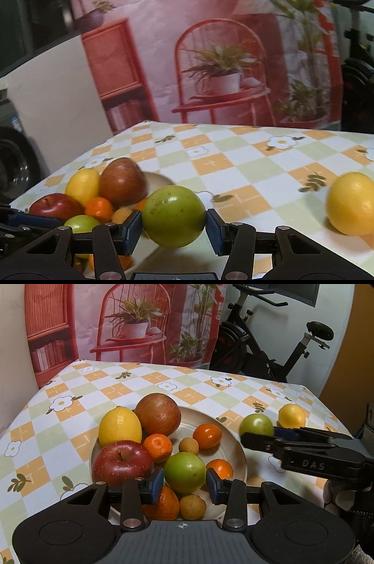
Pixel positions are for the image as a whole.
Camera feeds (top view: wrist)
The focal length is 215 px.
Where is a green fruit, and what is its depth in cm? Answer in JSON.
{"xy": [174, 216], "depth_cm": 12.9}
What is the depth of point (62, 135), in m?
1.186
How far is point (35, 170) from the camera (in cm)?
108.9
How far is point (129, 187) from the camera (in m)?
0.252
